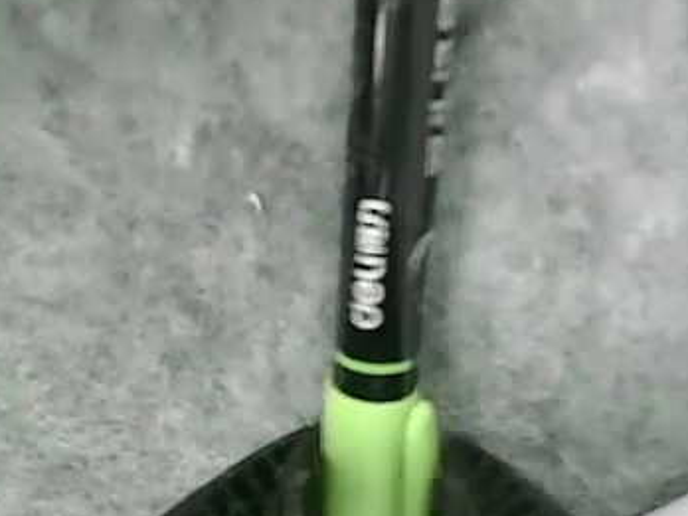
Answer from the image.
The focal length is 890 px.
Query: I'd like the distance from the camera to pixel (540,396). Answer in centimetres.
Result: About 11.4 centimetres.
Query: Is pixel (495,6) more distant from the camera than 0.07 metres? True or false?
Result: True.
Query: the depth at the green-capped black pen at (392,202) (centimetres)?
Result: About 9.3 centimetres.
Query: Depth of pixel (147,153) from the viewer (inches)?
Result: About 4.1 inches.
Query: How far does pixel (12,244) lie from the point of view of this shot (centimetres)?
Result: About 11.1 centimetres.
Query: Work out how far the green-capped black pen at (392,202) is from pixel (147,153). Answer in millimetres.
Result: About 31 millimetres.
